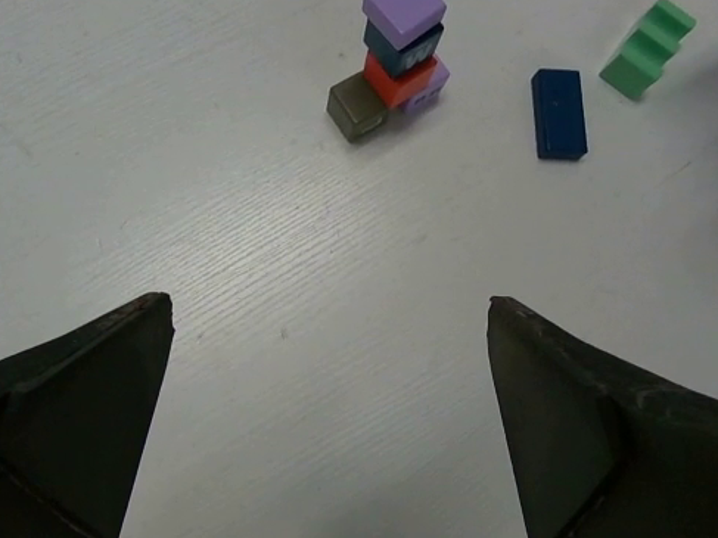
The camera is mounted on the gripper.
Question: Someone named the side of the dark blue block near <395, 61> that the green notched block near <634, 68> is on and got it wrong. Which side did they name, left or right?
Answer: Left

Question: Would a right-to-left scan of this photo reach the green notched block near <634, 68> before the dark blue block near <395, 61>?
Answer: Yes

